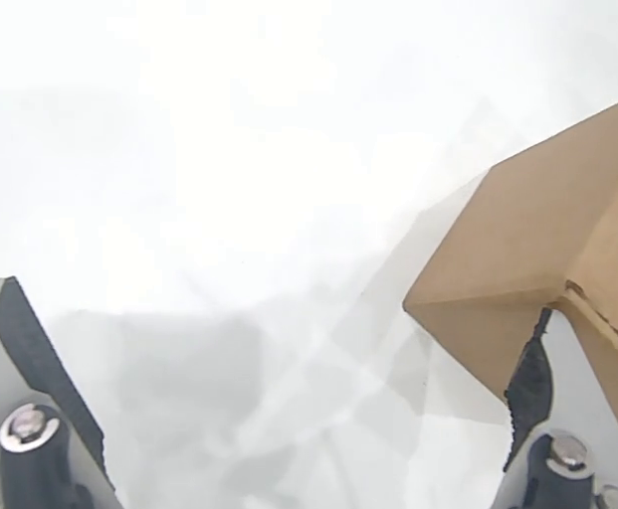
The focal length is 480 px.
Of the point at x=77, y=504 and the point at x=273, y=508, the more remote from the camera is the point at x=273, y=508.
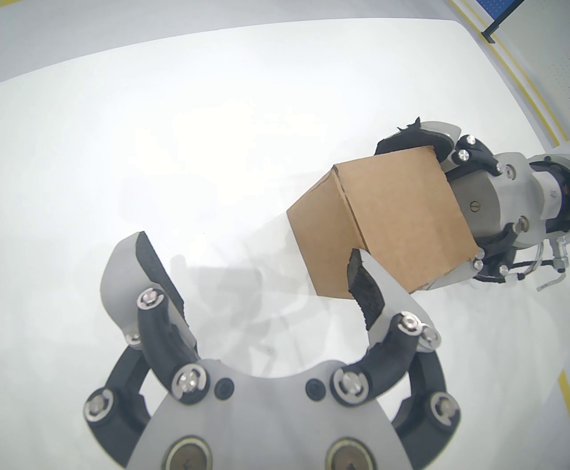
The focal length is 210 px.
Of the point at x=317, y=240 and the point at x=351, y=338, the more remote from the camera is the point at x=351, y=338.
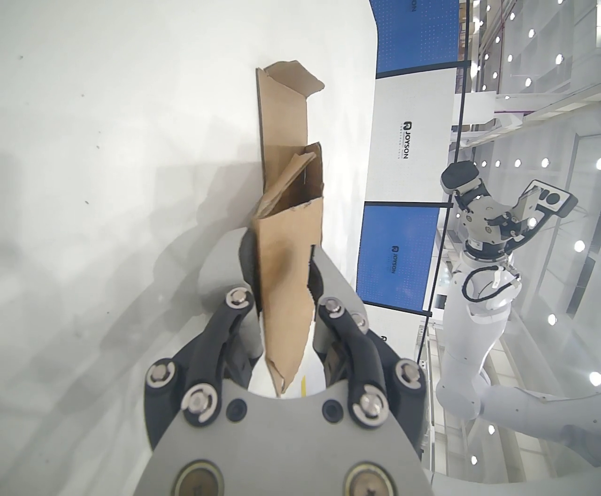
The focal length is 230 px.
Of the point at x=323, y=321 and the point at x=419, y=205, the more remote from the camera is the point at x=419, y=205.
